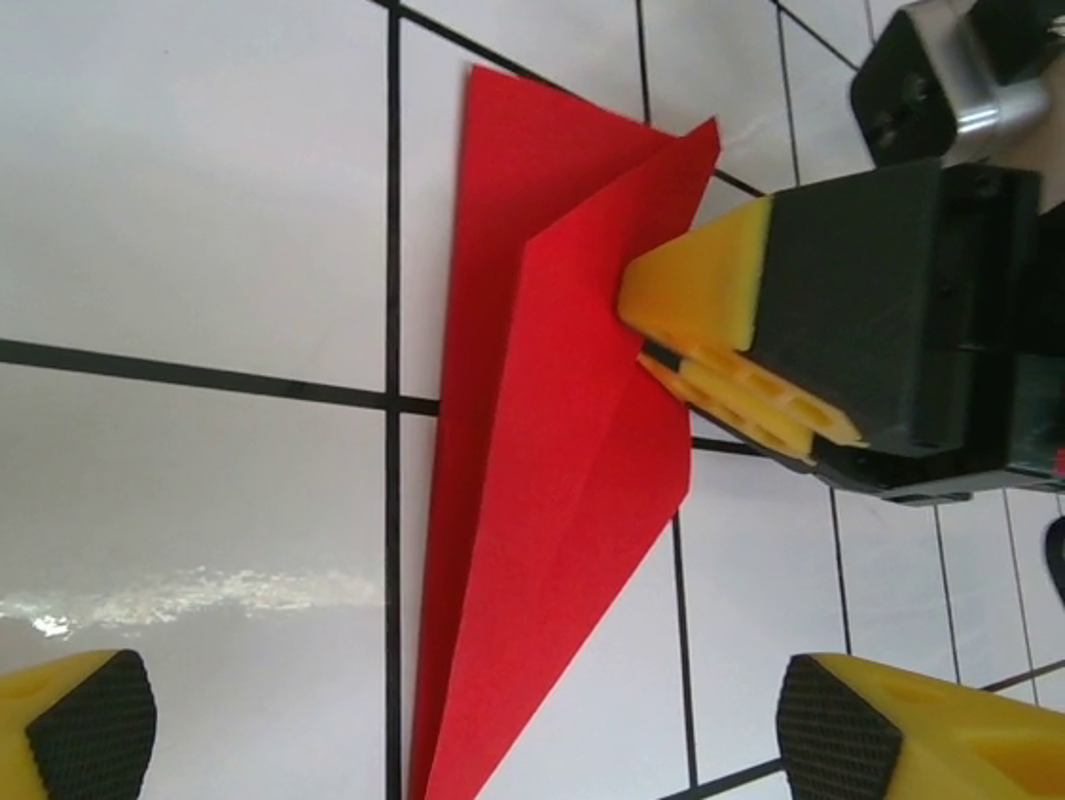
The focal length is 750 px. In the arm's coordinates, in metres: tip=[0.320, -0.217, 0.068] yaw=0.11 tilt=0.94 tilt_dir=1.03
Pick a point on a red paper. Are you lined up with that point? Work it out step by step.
Red paper: pixel (561, 461)
Where the gripper would land, going straight down: (260, 656)
Error right in the picture ≈ 0.066 m
Error up in the picture ≈ 0.042 m
Picture right, in the arm's axes = (cos(yaw), sin(yaw)) = (cos(0.11), sin(0.11)) = (0.994, 0.110)
Picture up, in the arm's axes = (-sin(yaw), cos(yaw)) = (-0.110, 0.994)
Move = error right · picture right + error up · picture up = 0.066 · (0.994, 0.110) + 0.042 · (-0.110, 0.994) = (0.061, 0.049) m
New position = tip + move = (0.320, -0.217) + (0.061, 0.049) = (0.381, -0.168) m
Distance to move = √(0.061² + 0.049²) = 0.078 m
Lined up (within 0.02 m)? 0.078 ≥ 0.02, so no
